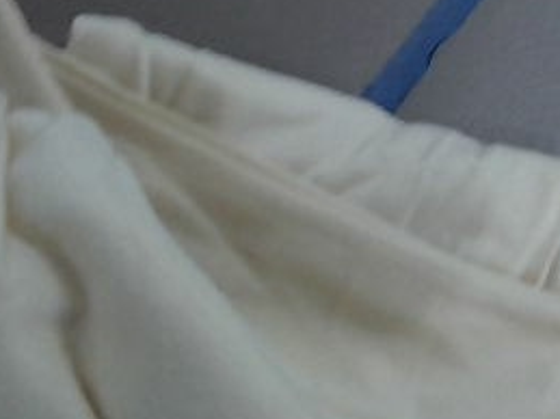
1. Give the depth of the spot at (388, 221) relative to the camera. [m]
~0.24 m.
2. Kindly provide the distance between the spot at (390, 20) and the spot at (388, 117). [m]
~0.03 m.
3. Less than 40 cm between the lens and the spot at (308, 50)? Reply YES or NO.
YES.
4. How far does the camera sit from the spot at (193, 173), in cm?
~23 cm.
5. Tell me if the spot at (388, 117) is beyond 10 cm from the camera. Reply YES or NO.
YES.
